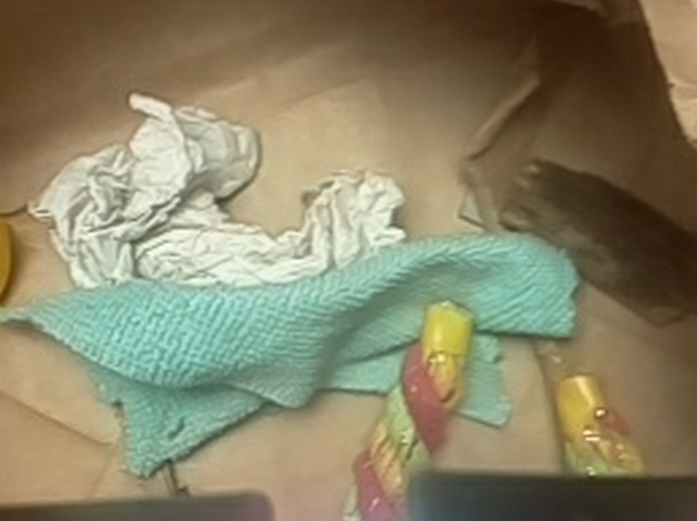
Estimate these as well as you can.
Comparing how far point 625,236 and point 68,322 are from the camera, the nearer is point 68,322.
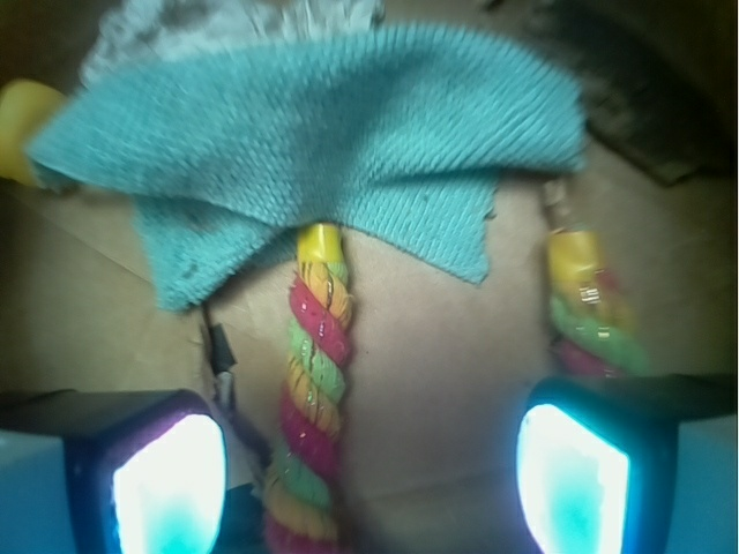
Comparing how far point 494,95 and point 363,377 are from the camera, the nearer is point 494,95.
